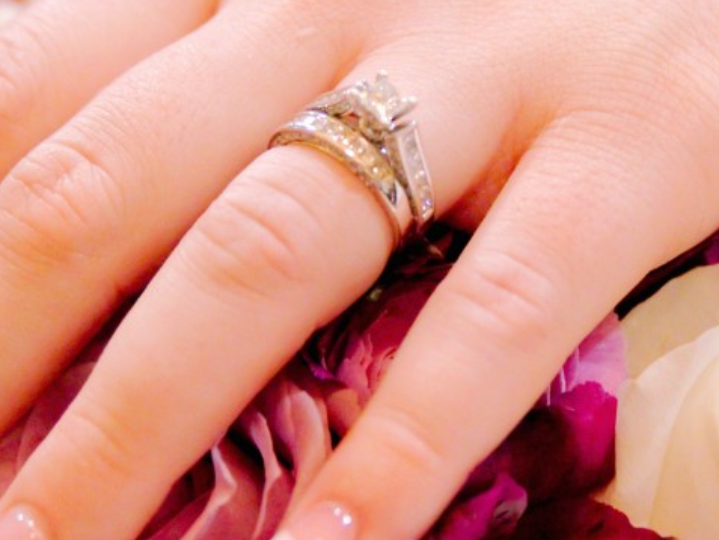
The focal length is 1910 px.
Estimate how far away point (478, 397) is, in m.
0.207
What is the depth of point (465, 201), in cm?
23.6
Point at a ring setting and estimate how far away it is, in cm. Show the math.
Position in the image: (371, 147)
Edge pixels: (323, 95), (434, 214)
Size in the image = √((434 - 323)² + (214 - 95)²) = 163 px
Actual size ≈ 1.9 cm
Depth = focal length · actual size / size in the image = 1910 · 1.9 / 163 = 22.3 cm
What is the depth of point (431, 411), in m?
0.205
